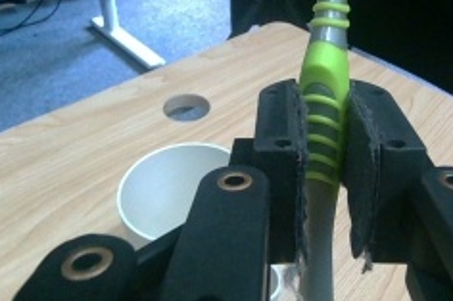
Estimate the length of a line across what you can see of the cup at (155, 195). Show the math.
True size ≈ 6.3 cm
Opposite edges: (131, 231), (194, 142)
Size in the image = √((194 − 131)² + (231 − 142)²) = 109 px
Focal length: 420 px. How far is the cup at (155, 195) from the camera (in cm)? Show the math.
Distance from the camera = focal length × true size / size in the image = 420 × 6.3 / 109 = 24.3 cm
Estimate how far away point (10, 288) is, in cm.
27.4
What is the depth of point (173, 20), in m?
2.057
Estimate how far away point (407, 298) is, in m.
0.295
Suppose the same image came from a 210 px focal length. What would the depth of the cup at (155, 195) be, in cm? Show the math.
Distance from the camera = focal length × true size / size in the image = 210 × 6.3 / 109 = 12.1 cm
